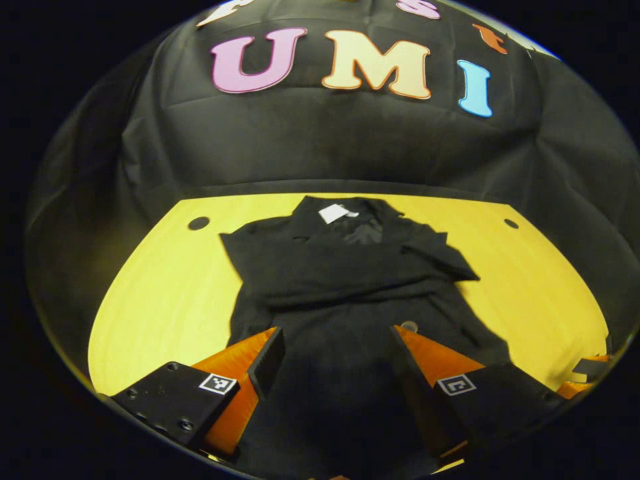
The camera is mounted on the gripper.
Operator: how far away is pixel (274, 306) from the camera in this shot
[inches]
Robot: ~7.9 inches
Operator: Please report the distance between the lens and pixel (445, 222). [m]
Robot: ~0.406 metres
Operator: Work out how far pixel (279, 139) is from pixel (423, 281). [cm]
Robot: ~57.2 centimetres
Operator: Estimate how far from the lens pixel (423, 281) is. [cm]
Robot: ~22.4 centimetres
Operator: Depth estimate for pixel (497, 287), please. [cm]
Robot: ~23.4 centimetres
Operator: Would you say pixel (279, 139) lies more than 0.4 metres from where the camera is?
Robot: yes
